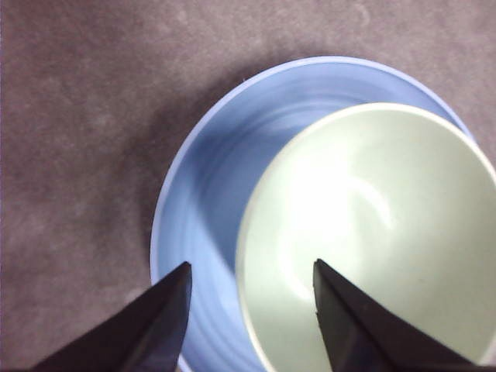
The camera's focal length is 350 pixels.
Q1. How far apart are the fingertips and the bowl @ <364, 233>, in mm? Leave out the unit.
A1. 108

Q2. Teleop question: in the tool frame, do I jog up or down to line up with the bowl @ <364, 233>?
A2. down

